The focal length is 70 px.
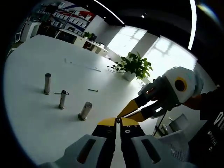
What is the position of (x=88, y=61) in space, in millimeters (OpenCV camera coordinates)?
(-251, -212, 594)

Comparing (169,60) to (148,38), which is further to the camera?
(148,38)

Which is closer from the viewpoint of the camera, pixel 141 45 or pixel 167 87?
pixel 167 87

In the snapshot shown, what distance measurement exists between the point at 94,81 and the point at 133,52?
2.88 meters

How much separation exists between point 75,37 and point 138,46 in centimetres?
261.8

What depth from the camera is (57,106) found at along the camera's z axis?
0.15 meters

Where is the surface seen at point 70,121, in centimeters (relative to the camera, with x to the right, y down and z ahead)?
(-12.5, 9.8, 15.4)

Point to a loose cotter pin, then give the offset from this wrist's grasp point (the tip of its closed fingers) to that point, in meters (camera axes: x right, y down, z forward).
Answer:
(92,90), offset (-0.114, -0.034, 0.217)

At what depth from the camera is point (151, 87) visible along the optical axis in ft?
0.48

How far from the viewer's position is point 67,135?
0.12 m

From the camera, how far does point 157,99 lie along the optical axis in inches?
5.77

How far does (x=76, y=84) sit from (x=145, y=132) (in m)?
0.40

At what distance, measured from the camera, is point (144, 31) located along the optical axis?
275.0 cm

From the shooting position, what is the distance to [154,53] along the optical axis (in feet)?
7.79

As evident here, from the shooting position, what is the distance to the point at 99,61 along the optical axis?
0.80m

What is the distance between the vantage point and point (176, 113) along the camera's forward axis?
1661mm

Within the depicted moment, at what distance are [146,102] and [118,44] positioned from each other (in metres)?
4.11
